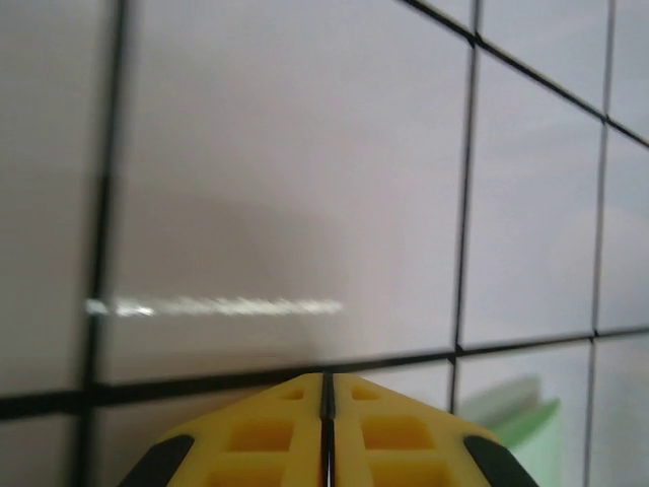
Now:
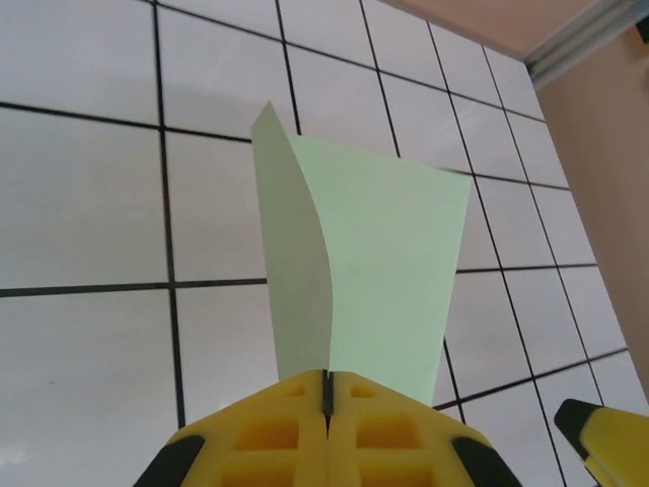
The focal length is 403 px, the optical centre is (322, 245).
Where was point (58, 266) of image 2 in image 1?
[534, 312]
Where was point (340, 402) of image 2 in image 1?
on the gripper
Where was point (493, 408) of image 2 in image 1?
out of view
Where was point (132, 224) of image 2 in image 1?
[578, 256]
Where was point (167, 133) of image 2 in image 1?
[607, 127]
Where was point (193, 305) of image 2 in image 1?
[602, 361]
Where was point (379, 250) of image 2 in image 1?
out of view
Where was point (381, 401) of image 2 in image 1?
on the gripper
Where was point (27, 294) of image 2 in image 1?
[514, 350]
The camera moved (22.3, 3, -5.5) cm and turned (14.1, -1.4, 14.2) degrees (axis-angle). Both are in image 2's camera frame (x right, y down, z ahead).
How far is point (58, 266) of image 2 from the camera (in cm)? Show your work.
In image 1: (534, 312)
Lens distortion: small
With the camera's turn undone = (534, 312) rotated by (-14.1, 1.4, -14.2) degrees = (583, 360)
Disparity in x = 583 − 58 = 525 px
Pixels from centre = 583 − 322 = 261 px
Depth = (focal length × move right − pixels from centre × move ahead) / disparity = (403 × 22.3 − 261 × (-5.5)) / 525 = (8986.9 − (-1435.5)) / 525 = 10422.4 / 525 = 19.9 cm
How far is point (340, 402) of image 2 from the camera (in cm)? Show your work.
In image 1: it moves with the camera, so can't triangulate
Depth ≈ 7.5 cm
